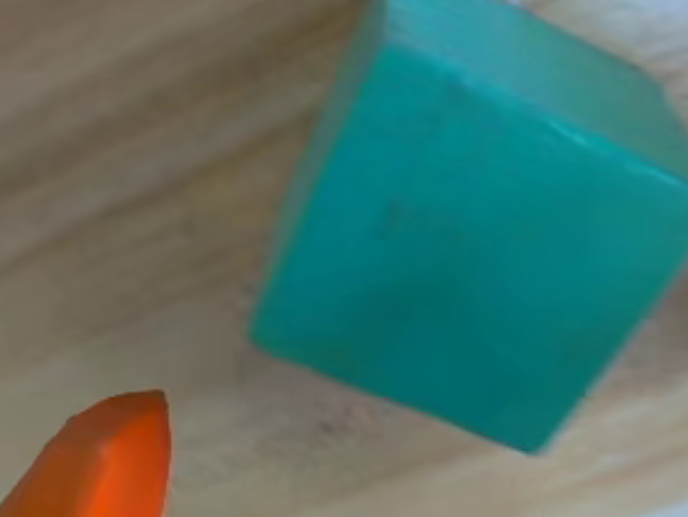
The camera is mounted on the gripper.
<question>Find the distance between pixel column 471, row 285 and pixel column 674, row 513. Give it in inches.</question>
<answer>3.7 inches</answer>
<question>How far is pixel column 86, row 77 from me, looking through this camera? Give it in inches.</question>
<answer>5.6 inches</answer>
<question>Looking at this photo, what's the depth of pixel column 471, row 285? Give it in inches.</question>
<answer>4.2 inches</answer>
